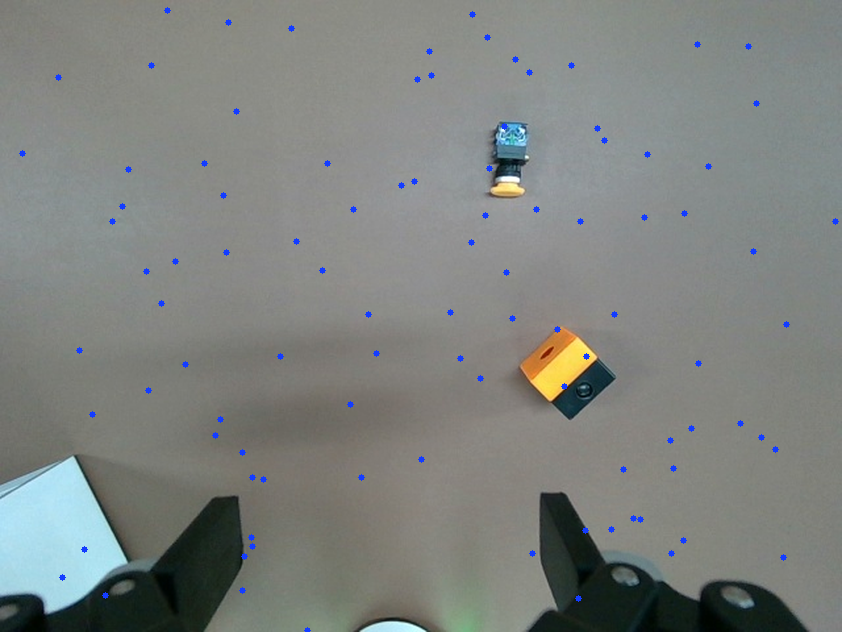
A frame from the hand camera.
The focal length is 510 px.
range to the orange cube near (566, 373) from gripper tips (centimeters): 43
